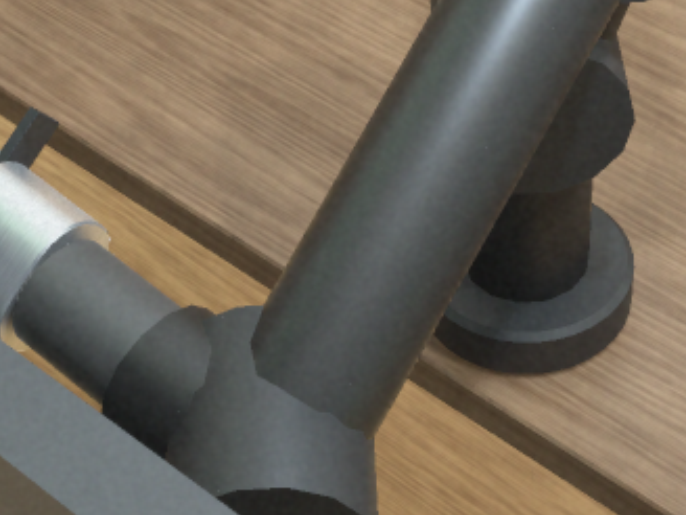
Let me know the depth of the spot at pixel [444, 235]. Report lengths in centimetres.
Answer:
76.8 centimeters
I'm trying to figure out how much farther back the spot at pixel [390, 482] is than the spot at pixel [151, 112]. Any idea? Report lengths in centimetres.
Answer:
59.6 centimeters
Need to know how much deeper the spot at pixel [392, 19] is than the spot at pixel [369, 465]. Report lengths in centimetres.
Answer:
43.9 centimeters
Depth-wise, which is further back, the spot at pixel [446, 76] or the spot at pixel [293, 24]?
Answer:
The spot at pixel [293, 24]
